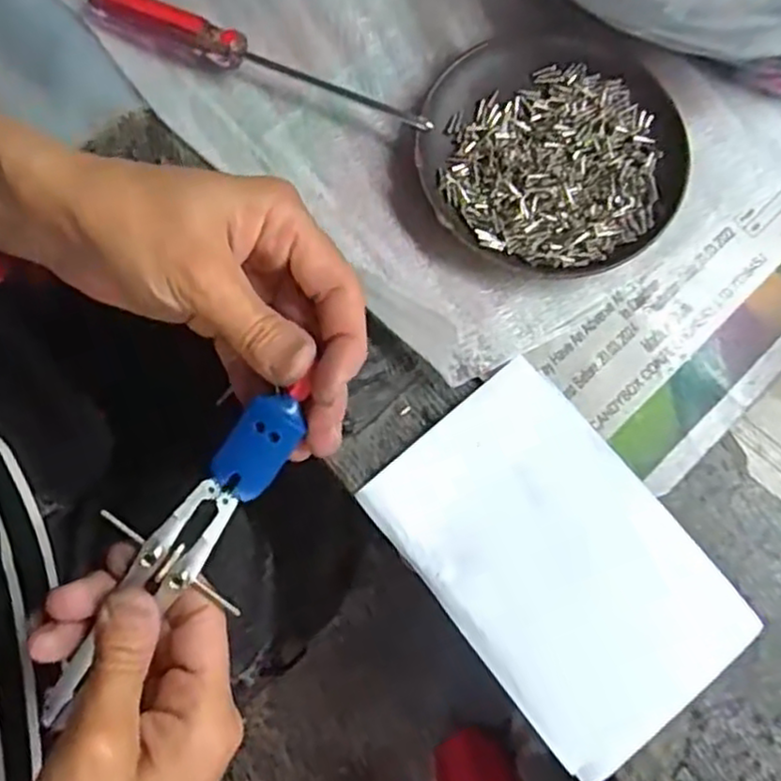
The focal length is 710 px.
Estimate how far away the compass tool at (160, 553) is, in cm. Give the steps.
Opposite edges: (308, 378), (44, 728)
Physical size across the view ≈ 15.9 cm
Size in pixels = sqrt((308 - 44)^2 + (728 - 378)^2) = 438 px
Distance = focal length * physical size / size in pixels = 710 * 15.9 / 438 = 25.8 cm
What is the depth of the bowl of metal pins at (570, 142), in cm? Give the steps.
Opposite edges: (415, 156), (690, 156)
Physical size across the view ≈ 12.6 cm
Size in pixels = 690 - 415 = 275 px
Distance = focal length * physical size / size in pixels = 710 * 12.6 / 275 = 32.5 cm
